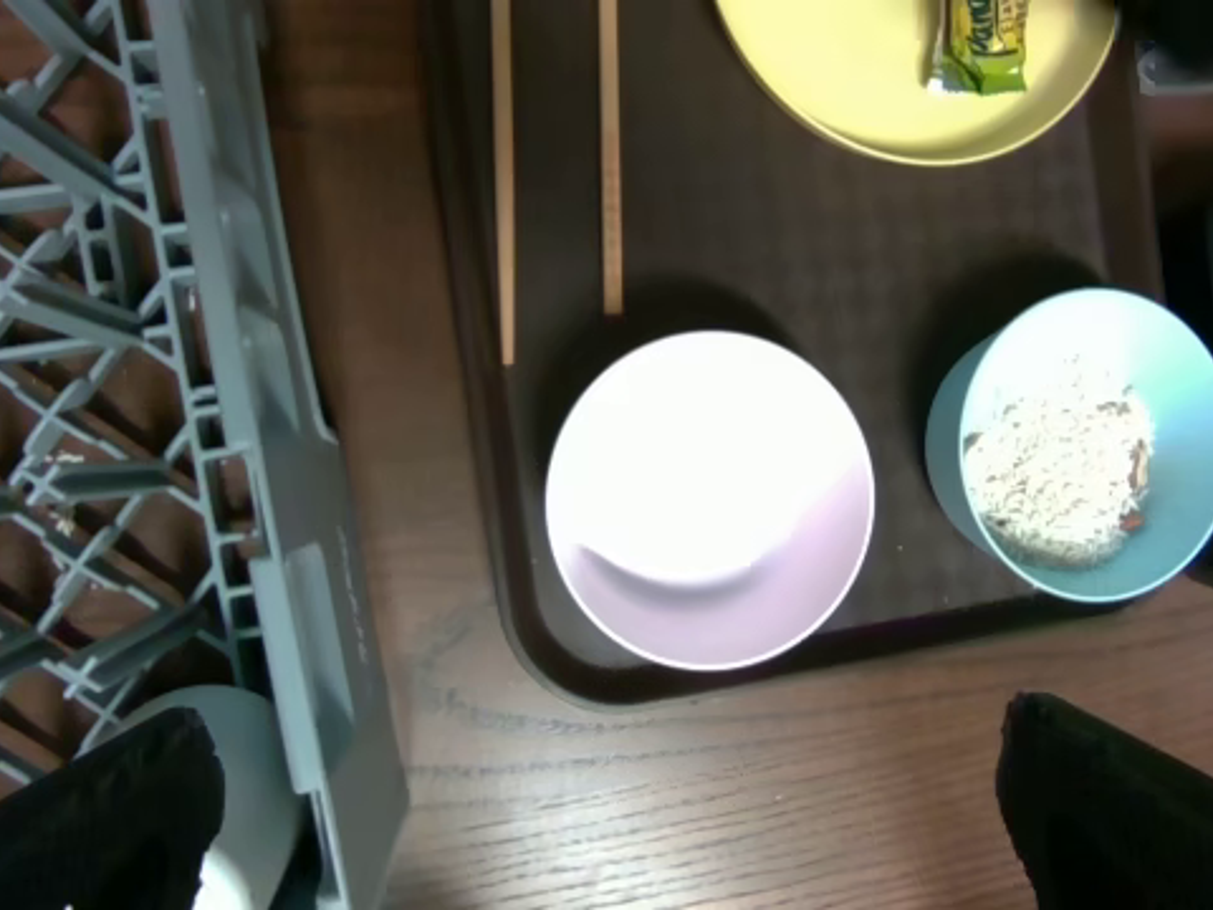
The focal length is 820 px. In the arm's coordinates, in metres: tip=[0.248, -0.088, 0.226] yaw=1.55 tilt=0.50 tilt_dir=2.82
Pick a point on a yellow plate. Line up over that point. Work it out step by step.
Yellow plate: at (837, 51)
Where the gripper would land: (500, 554)
Gap right in the image ≈ 0.139 m
Gap up in the image ≈ 0.210 m
Image right, in the arm's axes = (cos(yaw), sin(yaw)) = (cos(1.55), sin(1.55)) = (0.021, 1.000)
Image up, in the arm's axes = (-sin(yaw), cos(yaw)) = (-1.000, 0.021)
Move = gap right × image right + gap up × image up = 0.139 × (0.021, 1.000) + 0.210 × (-1.000, 0.021) = (-0.207, 0.143) m
Target = tip + move = (0.248, -0.088) + (-0.207, 0.143) = (0.041, 0.055) m
Length of the move = √((-0.207)² + 0.143²) = 0.252 m
Lined up before moving (within 0.02 m)? 0.252 ≥ 0.02, so no
